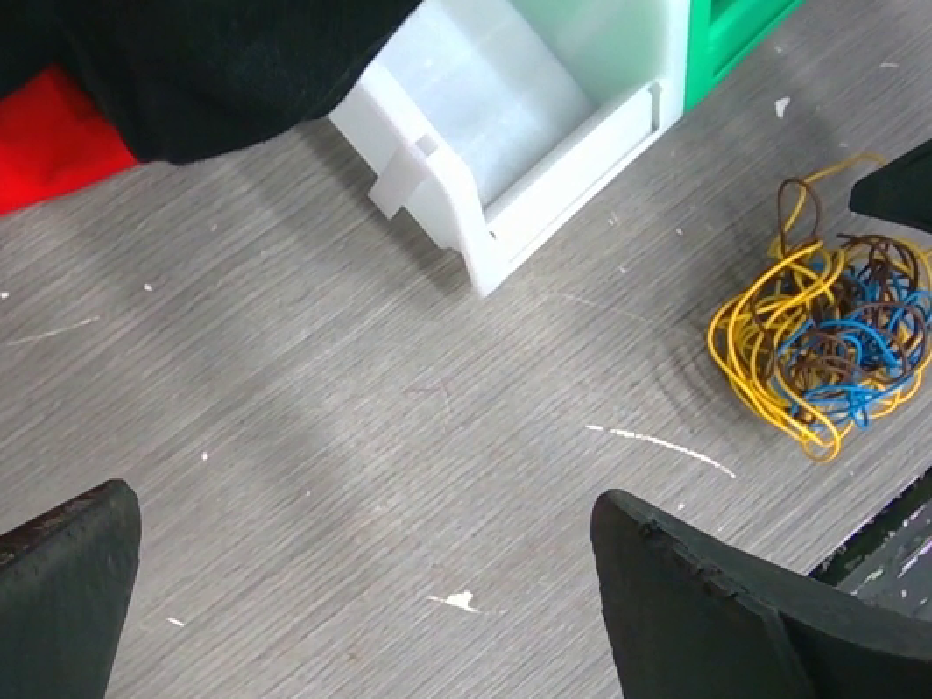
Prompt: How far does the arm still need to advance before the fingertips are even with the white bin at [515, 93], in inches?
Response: 9.4 inches

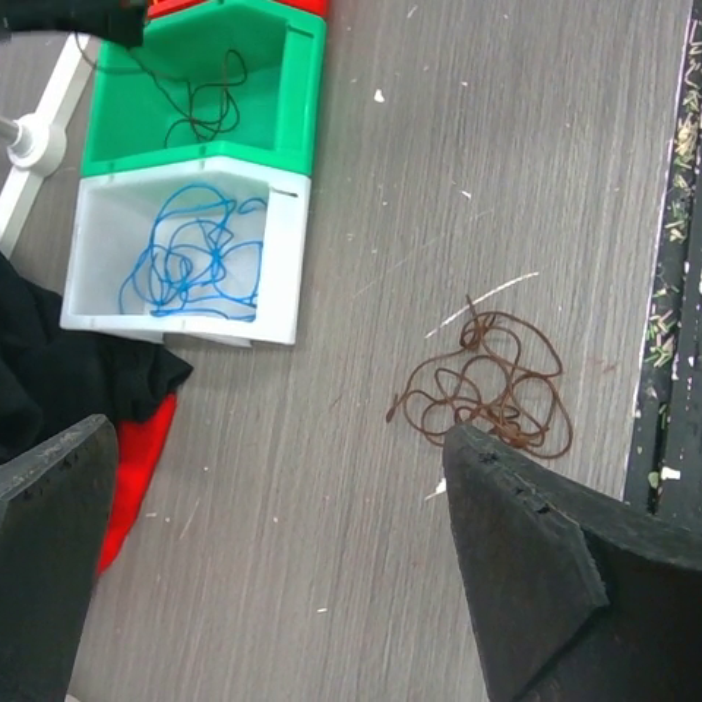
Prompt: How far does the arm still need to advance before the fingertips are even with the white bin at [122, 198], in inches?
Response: 13.1 inches

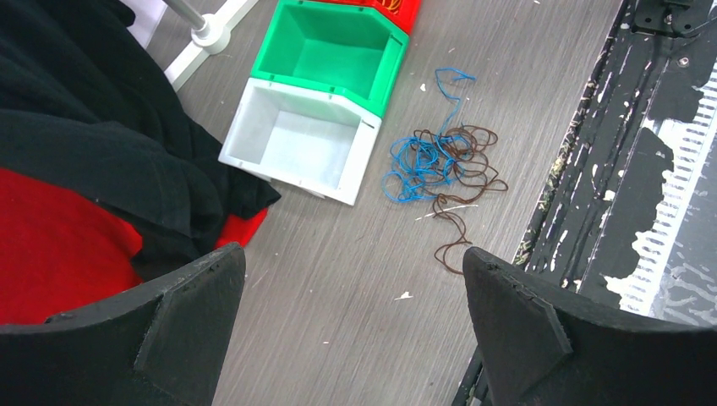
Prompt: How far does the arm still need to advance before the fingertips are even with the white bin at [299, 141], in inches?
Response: 13.2 inches

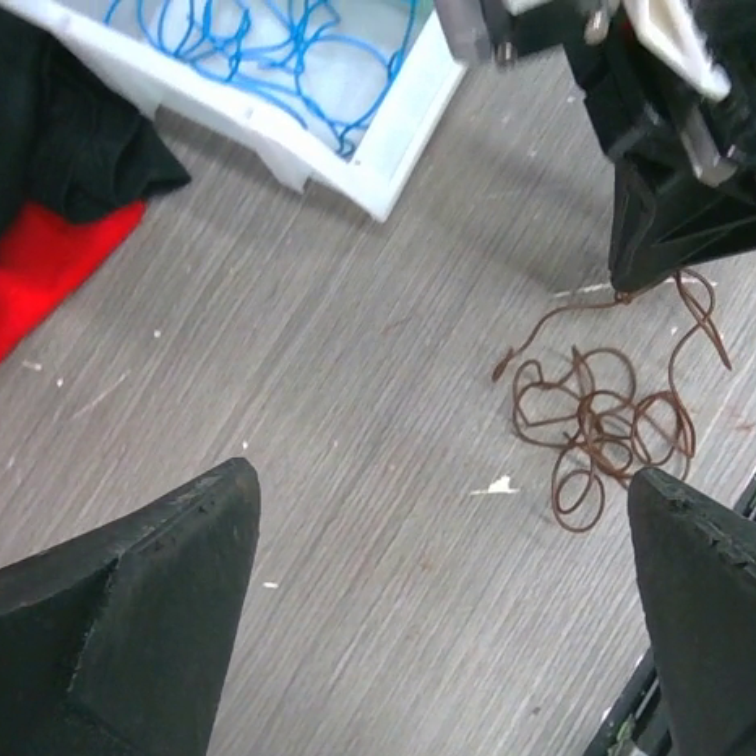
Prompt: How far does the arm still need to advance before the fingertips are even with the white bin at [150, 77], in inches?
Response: 8.0 inches

